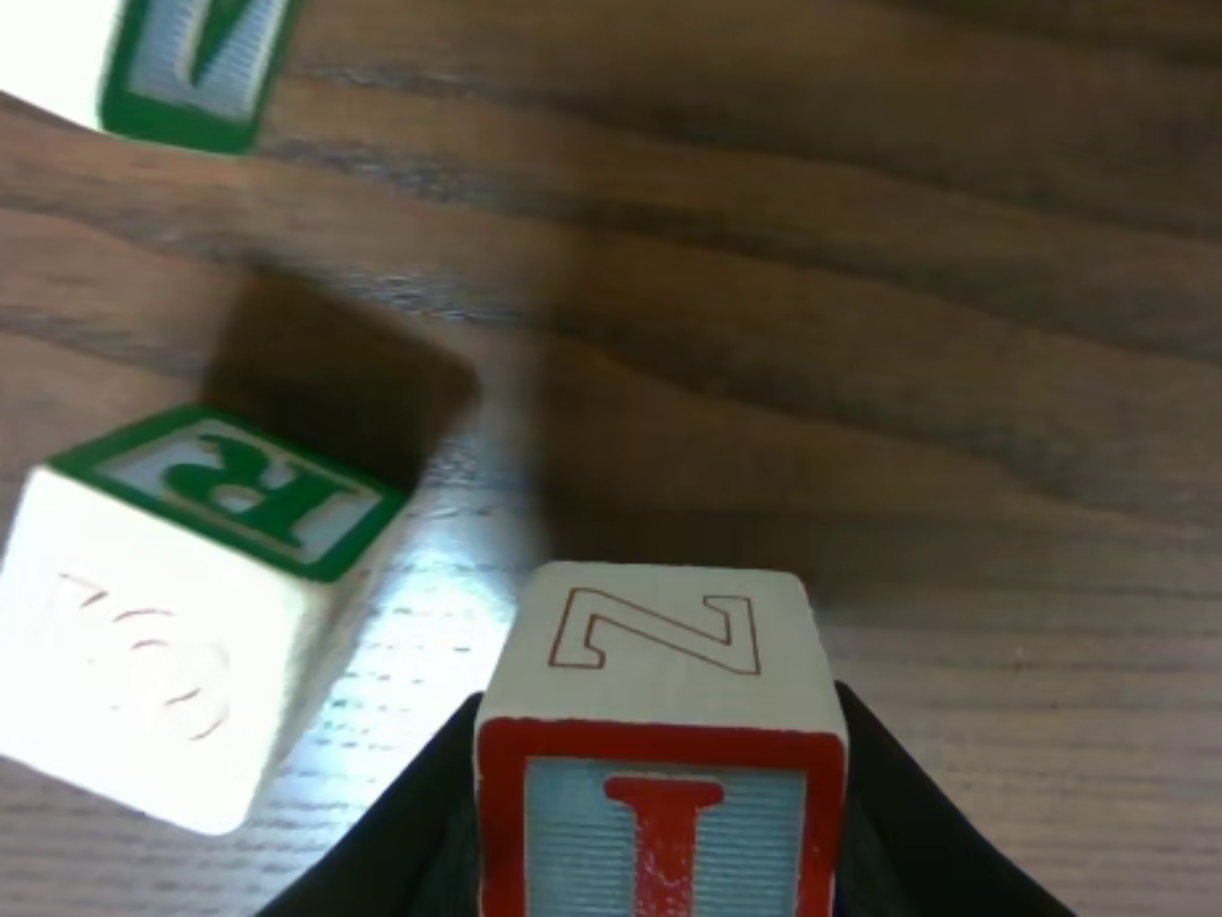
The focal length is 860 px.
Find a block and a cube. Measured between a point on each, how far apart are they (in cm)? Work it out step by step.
Block: at (204, 544), depth ~ 7.8 cm
Cube: at (138, 48), depth ~ 7.2 cm
Offset across the image ~ 4.3 cm
Depth offset = 7.8 - 7.2 = 0.6 cm
Distance = sqrt(offset across the image**2 + depth offset**2) = sqrt(4.3**2 + 0.6**2) = 4.3 cm
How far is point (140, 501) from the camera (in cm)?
7.9
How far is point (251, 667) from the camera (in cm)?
8.0
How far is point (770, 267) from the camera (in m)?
0.102
